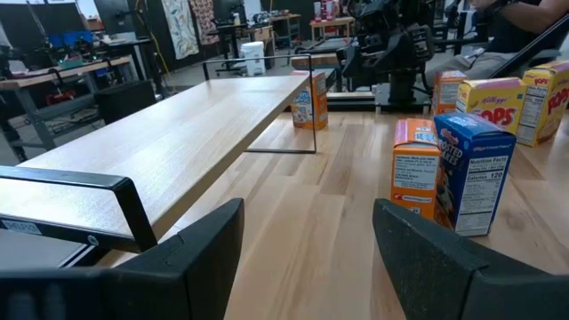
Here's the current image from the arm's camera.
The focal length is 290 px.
measured depth of point (x=215, y=122) (cm): 31.2
point (x=38, y=82) observed depth (cm): 258.5
viewer distance to point (x=111, y=231) (cm): 15.7
nearer to lens (point (x=356, y=205) / point (x=204, y=292)): point (x=204, y=292)
point (x=20, y=32) z distance from camera (cm): 318.2
depth reading for point (x=375, y=150) (cm): 53.2
